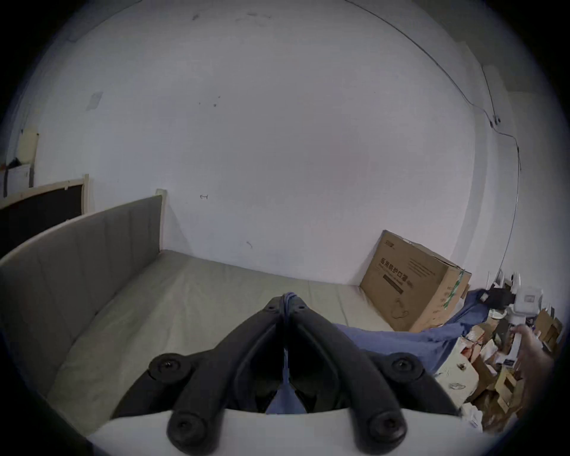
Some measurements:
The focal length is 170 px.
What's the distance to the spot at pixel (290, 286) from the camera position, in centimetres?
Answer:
100.2 centimetres
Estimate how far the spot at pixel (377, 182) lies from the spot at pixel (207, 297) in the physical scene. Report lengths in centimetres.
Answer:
122.1 centimetres
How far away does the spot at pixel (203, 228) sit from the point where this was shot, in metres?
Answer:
0.958 metres
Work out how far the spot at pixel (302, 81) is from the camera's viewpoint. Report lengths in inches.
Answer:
30.3 inches
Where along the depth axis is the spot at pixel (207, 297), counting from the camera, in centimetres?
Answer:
69.4 centimetres
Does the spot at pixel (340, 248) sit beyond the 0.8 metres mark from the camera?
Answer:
yes
